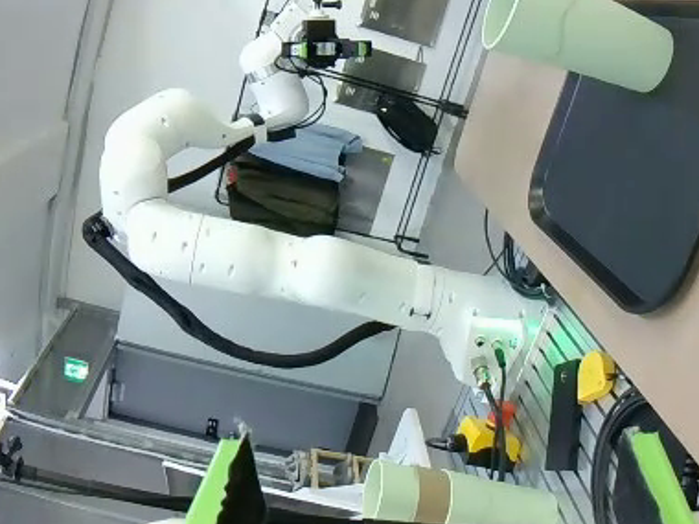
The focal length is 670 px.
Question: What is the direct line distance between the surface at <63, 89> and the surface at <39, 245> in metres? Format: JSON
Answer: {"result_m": 1.05}

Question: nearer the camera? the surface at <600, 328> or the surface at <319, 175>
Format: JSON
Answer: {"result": "surface at <600, 328>"}

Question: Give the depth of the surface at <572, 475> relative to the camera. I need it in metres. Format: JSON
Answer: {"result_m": 0.80}

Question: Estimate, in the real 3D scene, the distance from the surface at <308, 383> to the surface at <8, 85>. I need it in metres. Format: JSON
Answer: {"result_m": 2.92}

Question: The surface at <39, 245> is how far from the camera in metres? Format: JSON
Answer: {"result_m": 4.20}

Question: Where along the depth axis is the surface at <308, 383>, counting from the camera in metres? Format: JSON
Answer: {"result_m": 4.87}

